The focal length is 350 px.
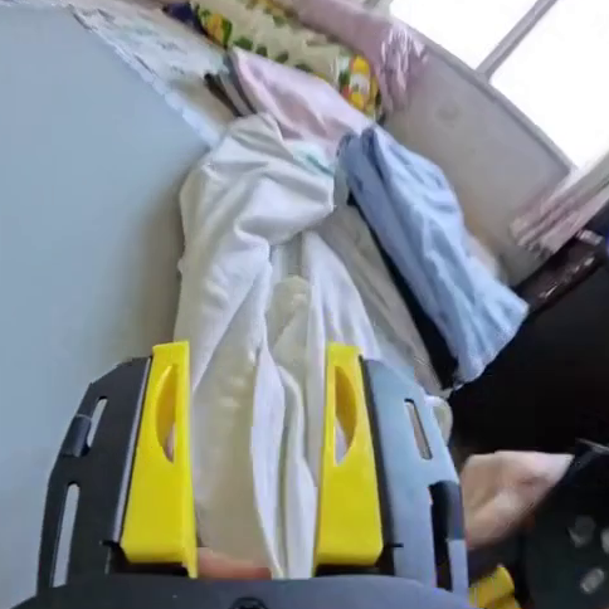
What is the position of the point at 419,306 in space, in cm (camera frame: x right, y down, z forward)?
(16.4, 0.1, 49.4)

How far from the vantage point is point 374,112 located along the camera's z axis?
150.7 cm

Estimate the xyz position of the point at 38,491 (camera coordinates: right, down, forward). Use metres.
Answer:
(-0.136, 0.095, 0.132)

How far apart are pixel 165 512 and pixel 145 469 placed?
0.039 ft

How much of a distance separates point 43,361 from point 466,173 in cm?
182.8

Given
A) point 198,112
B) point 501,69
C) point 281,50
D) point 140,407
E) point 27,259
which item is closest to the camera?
point 140,407

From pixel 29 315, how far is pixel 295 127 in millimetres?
596

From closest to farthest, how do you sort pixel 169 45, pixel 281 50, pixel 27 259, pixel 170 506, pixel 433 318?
pixel 170 506
pixel 27 259
pixel 433 318
pixel 169 45
pixel 281 50

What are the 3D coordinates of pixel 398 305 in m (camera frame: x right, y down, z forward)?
(0.131, 0.000, 0.489)

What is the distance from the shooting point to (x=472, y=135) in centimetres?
152.8

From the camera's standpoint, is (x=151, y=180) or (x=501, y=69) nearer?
(x=151, y=180)

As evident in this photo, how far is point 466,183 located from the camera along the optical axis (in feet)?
5.227

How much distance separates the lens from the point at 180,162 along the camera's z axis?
0.420 m

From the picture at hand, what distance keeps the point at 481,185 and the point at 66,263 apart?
1.769 meters

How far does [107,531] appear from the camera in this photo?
5.4cm

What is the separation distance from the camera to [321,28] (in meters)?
1.270

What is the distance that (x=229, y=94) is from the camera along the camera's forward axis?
70.2cm

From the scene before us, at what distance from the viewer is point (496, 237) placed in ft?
5.120

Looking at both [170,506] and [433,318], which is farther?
[433,318]

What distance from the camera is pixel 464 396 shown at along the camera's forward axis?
1190mm

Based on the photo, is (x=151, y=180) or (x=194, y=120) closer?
(x=151, y=180)

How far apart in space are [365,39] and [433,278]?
127.0 cm

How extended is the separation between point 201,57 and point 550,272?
4.818ft
